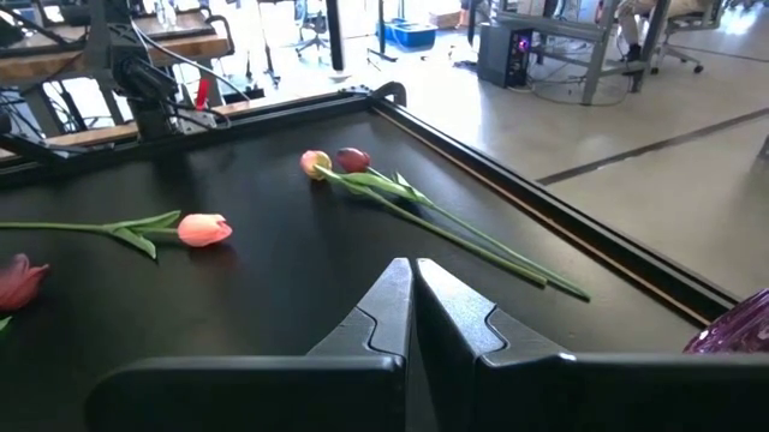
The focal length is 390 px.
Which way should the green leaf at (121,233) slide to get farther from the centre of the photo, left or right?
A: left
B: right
A
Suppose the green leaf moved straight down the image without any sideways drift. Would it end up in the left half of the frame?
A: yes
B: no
A
